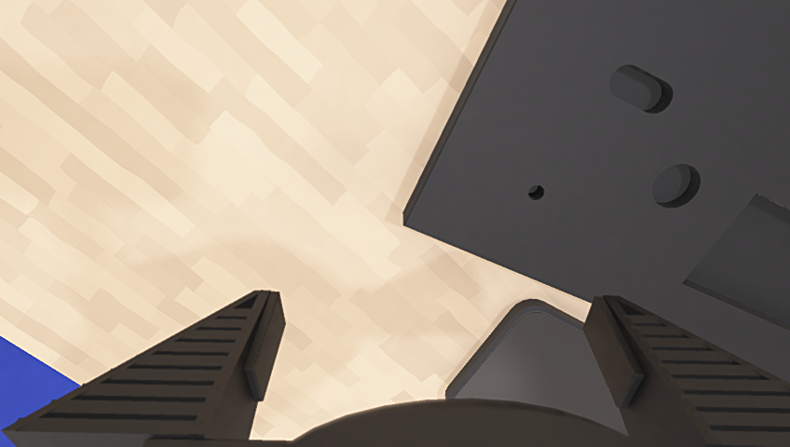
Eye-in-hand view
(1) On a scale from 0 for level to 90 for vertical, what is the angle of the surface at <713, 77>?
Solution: 0°
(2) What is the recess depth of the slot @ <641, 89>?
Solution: 0.7cm
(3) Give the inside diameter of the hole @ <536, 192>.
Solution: 0.6cm
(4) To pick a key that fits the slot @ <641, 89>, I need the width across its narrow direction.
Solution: 1.0cm
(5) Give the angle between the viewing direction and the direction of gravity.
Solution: 24°
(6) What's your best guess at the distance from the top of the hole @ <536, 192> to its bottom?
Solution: 0.7cm
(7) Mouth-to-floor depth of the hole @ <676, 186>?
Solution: 0.6cm
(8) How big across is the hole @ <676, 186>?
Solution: 1.6cm
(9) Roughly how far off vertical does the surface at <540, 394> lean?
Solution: 90°
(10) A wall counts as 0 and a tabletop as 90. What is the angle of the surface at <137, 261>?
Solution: 90°
